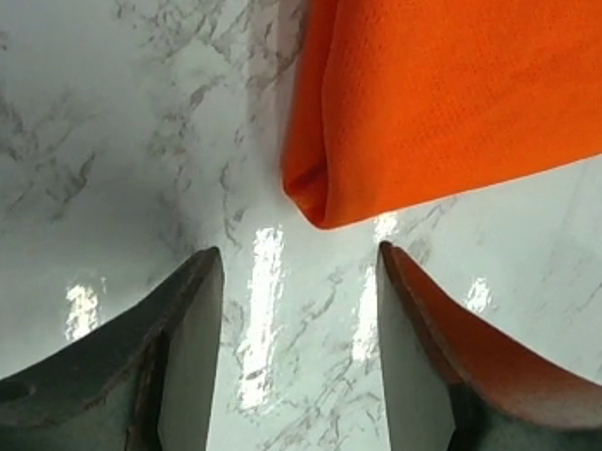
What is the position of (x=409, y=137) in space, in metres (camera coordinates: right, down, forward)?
(0.025, -0.021, 0.158)

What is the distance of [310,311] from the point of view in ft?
0.626

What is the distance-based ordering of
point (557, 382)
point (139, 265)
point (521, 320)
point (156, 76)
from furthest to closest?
1. point (521, 320)
2. point (139, 265)
3. point (156, 76)
4. point (557, 382)

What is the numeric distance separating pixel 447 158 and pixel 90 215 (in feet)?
0.291

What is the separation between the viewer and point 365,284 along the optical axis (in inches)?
7.84

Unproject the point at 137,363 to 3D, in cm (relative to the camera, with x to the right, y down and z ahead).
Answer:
(-2.0, 1.7, 8.5)

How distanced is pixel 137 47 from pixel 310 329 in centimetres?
10.3

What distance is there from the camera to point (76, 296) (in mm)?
141

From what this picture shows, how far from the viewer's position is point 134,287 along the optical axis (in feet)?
0.488

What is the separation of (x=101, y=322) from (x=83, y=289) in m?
0.011

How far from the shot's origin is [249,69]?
0.444 feet

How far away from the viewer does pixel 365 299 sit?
0.668 ft

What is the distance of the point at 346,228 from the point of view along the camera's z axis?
0.591ft

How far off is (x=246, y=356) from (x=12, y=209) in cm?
8.2

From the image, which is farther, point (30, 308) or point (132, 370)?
point (30, 308)

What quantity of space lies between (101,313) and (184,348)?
52 millimetres

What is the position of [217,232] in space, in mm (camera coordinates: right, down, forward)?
(-19, 1, 154)

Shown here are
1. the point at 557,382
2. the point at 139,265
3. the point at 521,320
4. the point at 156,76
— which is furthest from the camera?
the point at 521,320

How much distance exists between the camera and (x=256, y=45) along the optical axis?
0.437ft

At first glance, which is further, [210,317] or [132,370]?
[210,317]

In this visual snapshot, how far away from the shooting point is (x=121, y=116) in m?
0.125

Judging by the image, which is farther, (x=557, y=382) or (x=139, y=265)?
(x=139, y=265)

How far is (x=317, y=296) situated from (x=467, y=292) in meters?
0.073
